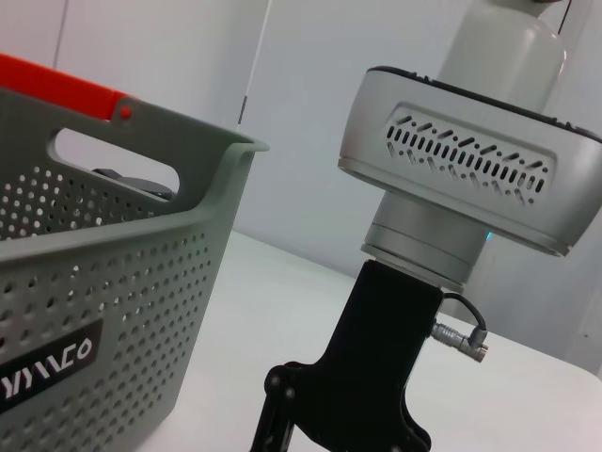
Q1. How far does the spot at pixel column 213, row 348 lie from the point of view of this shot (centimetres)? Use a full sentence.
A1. The estimated depth of the spot at pixel column 213, row 348 from the camera is 50.3 centimetres.

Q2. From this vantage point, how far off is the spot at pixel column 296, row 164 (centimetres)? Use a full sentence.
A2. The distance between the lens and the spot at pixel column 296, row 164 is 88.6 centimetres.

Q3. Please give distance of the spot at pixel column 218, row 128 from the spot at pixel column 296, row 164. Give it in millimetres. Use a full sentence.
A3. The spot at pixel column 218, row 128 and the spot at pixel column 296, row 164 sit about 501 millimetres from each other.

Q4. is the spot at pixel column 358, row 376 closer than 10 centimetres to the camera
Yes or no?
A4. No

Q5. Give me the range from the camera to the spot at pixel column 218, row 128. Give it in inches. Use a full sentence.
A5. The spot at pixel column 218, row 128 sits 15.3 inches from the camera.

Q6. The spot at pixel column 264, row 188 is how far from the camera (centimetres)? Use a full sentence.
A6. The z-distance from the camera to the spot at pixel column 264, row 188 is 90.6 centimetres.

